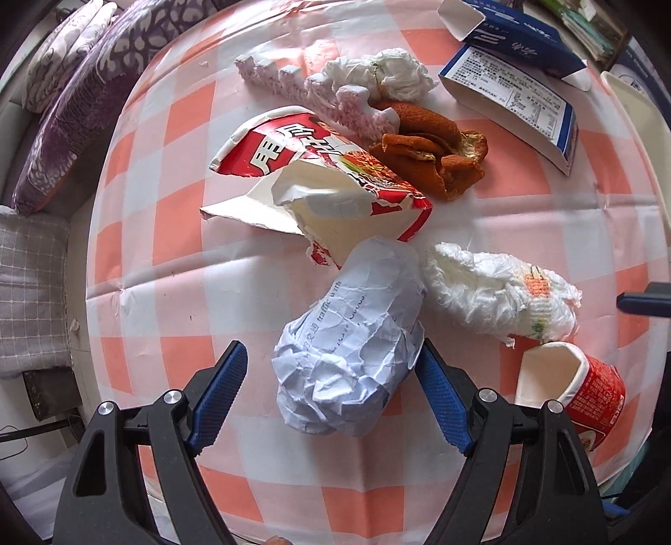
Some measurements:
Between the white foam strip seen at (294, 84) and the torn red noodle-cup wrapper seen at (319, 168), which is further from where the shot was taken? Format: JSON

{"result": "white foam strip"}

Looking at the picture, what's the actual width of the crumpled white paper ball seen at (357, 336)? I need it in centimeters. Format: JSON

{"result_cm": 4.5}

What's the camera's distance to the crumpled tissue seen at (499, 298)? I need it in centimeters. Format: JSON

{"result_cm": 8.7}

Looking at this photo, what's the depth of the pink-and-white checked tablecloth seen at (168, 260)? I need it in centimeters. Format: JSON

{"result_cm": 16.1}

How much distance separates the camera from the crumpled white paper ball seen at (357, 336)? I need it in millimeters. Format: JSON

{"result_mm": 85}

